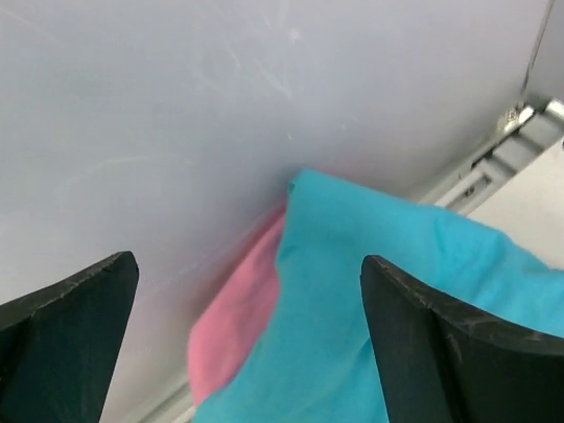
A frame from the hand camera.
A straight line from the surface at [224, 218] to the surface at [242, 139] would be 5.8 cm long.
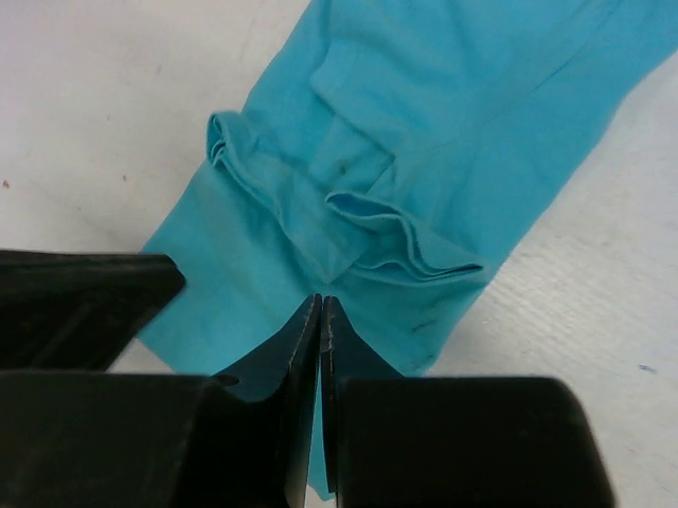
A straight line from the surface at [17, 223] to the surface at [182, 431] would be 37.1 cm long.
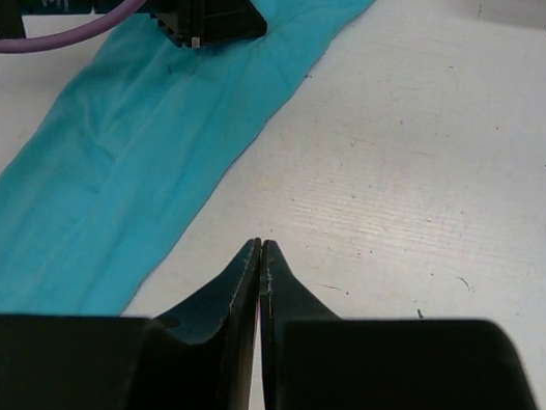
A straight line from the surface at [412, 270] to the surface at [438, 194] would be 6.9 cm long.
